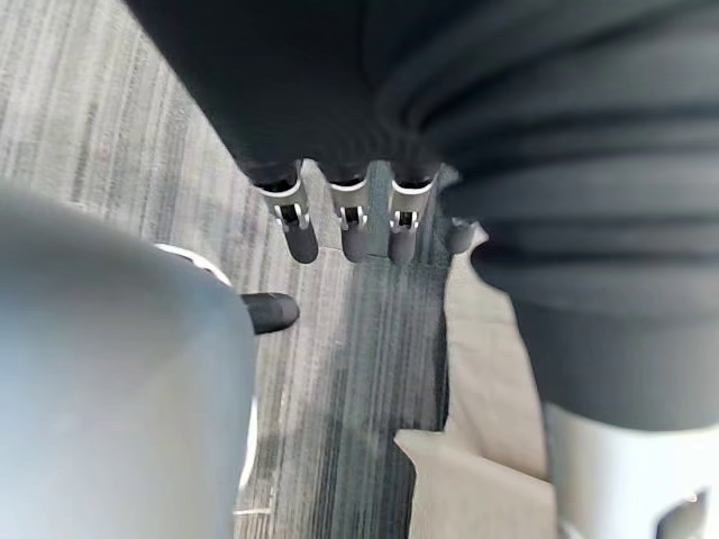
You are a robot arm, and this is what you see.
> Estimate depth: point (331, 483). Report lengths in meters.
~0.577 meters
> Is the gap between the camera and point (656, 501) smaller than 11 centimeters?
yes
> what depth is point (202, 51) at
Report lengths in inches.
~2.4 inches
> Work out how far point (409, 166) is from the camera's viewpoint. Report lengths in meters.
~0.115 meters
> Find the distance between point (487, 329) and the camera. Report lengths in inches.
~14.8 inches
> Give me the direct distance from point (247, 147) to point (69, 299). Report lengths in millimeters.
~92 millimeters
